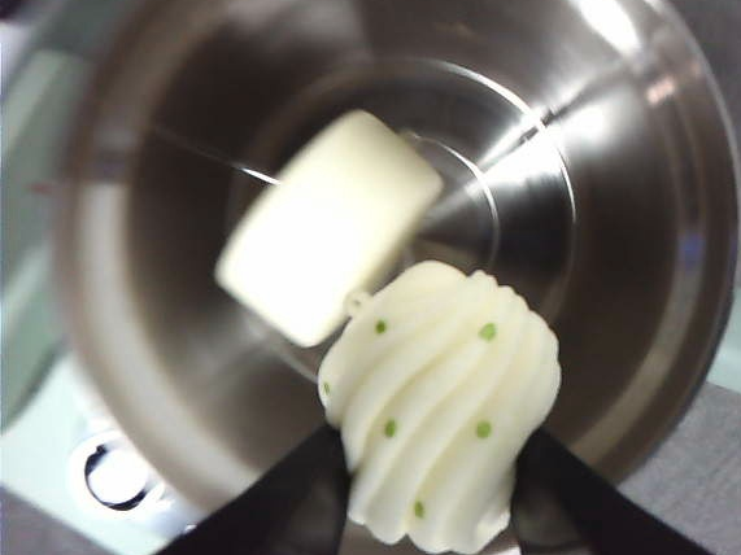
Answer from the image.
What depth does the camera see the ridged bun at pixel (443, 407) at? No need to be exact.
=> The camera is 10 centimeters from the ridged bun at pixel (443, 407).
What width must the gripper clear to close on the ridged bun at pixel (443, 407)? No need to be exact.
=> Just about 4 centimeters.
